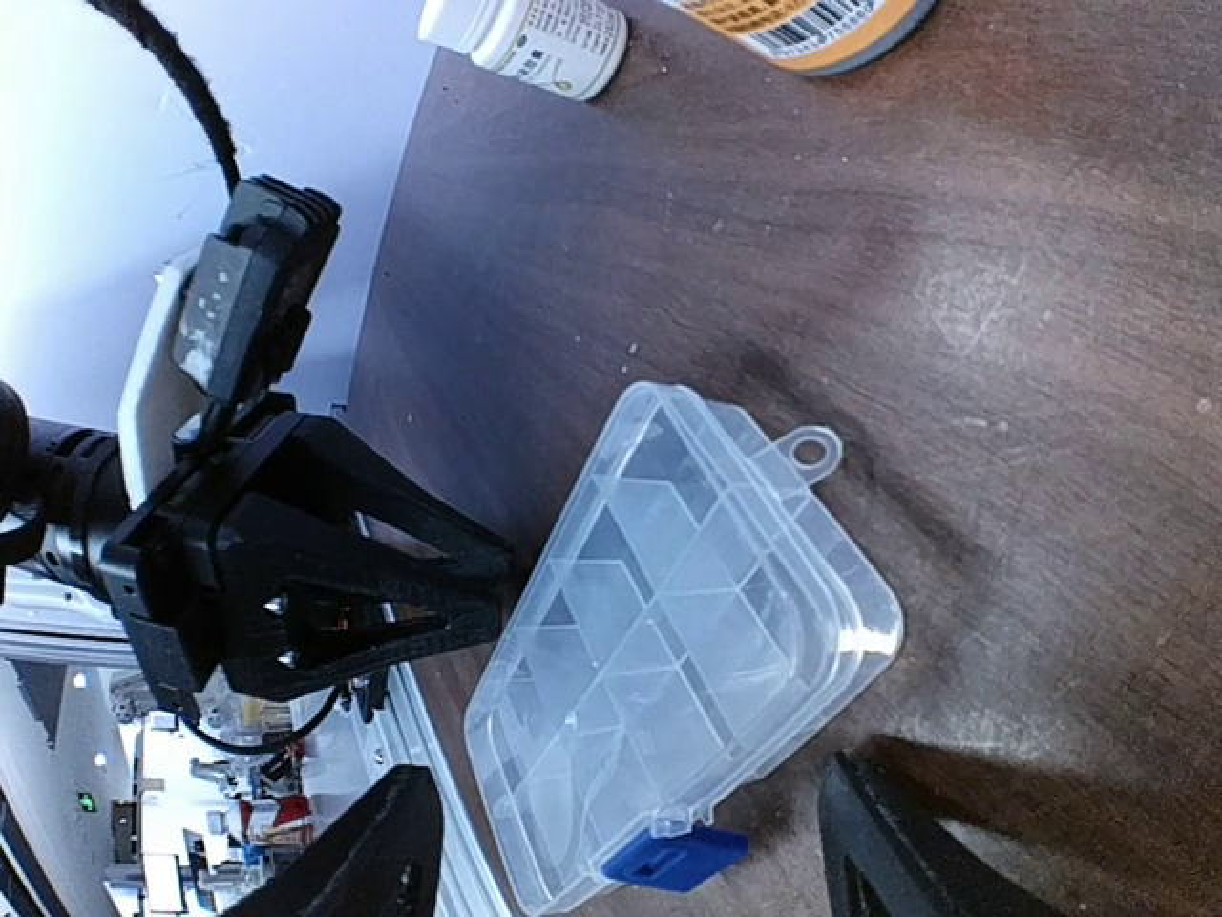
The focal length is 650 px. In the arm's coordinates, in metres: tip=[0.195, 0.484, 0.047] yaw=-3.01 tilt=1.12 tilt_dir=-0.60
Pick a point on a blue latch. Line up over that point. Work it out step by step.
Blue latch: at (673, 864)
Where the gripper would land: (698, 786)
Error right in the picture: about -0.006 m
Error up in the picture: about -0.016 m
Picture right, in the arm's axes = (cos(yaw), sin(yaw)) = (cos(-3.01), sin(-3.01)) = (-0.991, -0.131)
Picture up, in the arm's axes = (-sin(yaw), cos(yaw)) = (0.131, -0.991)
Move = error right * picture right + error up * picture up = -0.006 * (-0.991, -0.131) + (-0.016) * (0.131, -0.991) = (0.004, 0.017) m
Target = tip + move = (0.195, 0.484) + (0.004, 0.017) = (0.199, 0.501) m
Length of the move = sqrt(0.004^2 + 0.017^2) = 0.017 m
Lined up before the move (within 0.02 m)? 0.017 < 0.02, so yes
